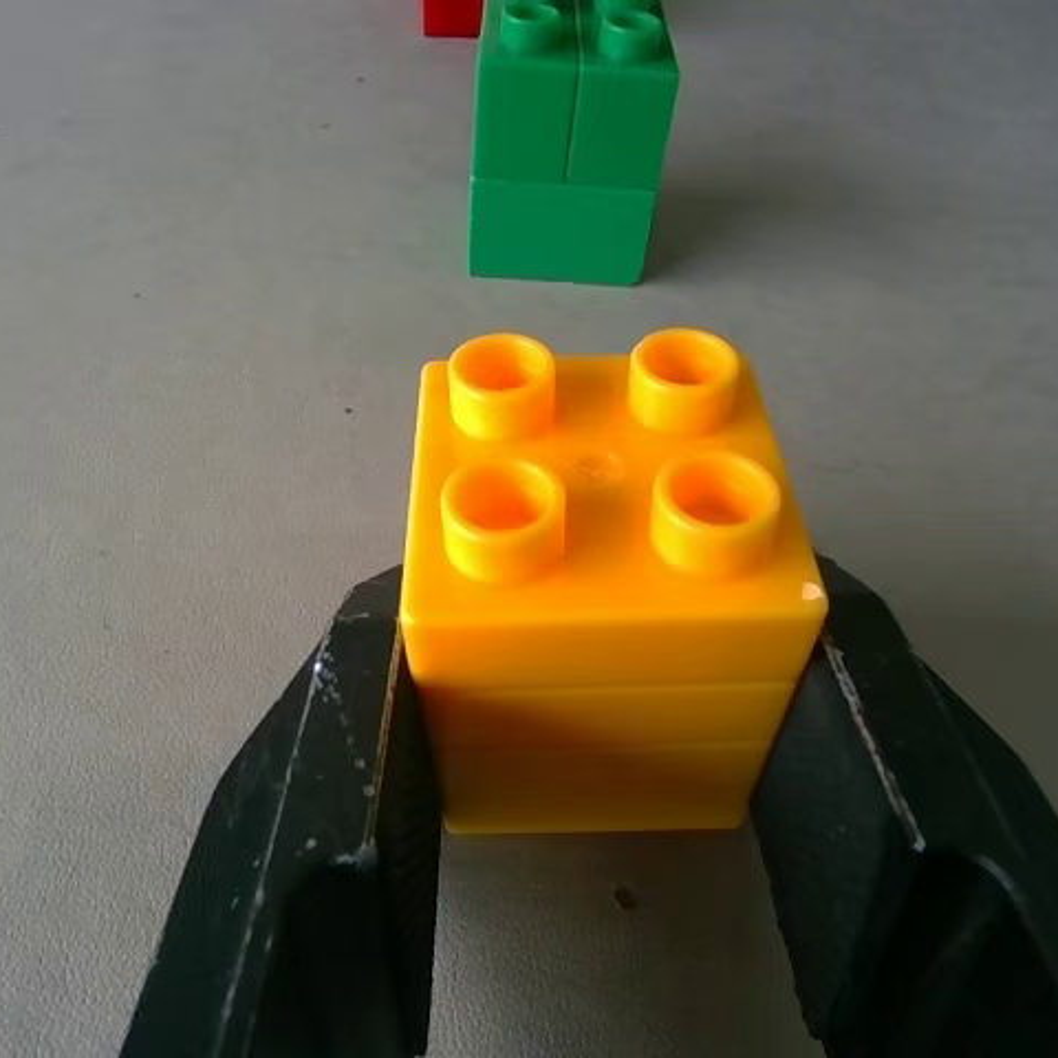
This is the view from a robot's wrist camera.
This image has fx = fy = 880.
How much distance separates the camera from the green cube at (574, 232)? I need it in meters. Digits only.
0.154

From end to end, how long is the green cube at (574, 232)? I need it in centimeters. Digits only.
3.2

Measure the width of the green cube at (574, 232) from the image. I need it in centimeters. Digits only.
1.7

